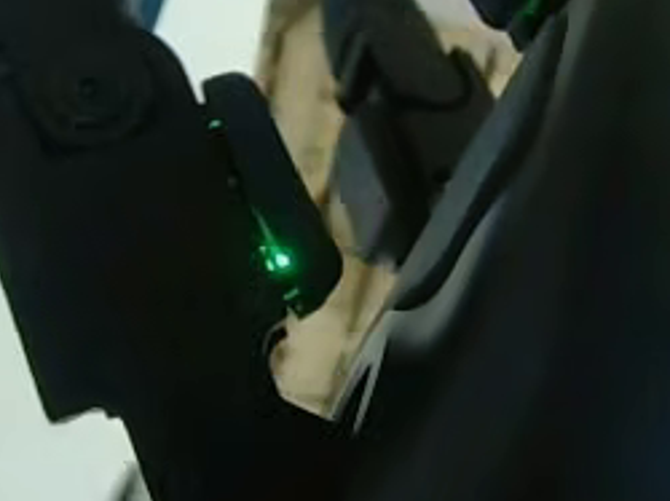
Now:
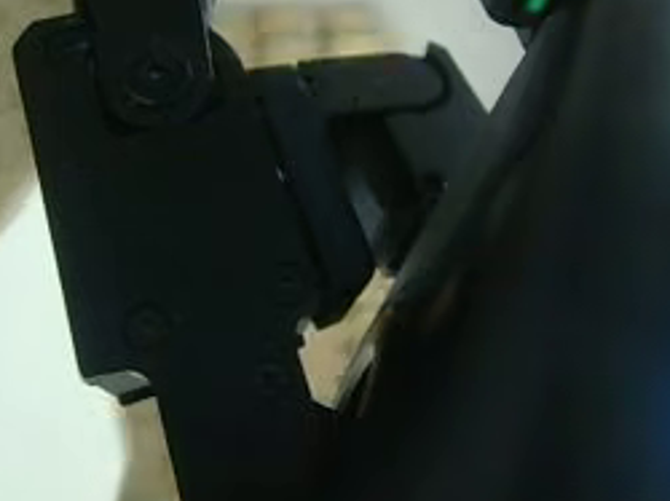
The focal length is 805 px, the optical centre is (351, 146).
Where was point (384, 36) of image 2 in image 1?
hidden
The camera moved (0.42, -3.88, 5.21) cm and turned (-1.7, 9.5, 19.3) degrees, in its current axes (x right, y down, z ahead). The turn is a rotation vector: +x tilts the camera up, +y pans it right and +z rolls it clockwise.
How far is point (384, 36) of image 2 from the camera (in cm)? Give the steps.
Match in image 1: hidden, so can't triangulate
Depth by eye ≈ 365.5 cm
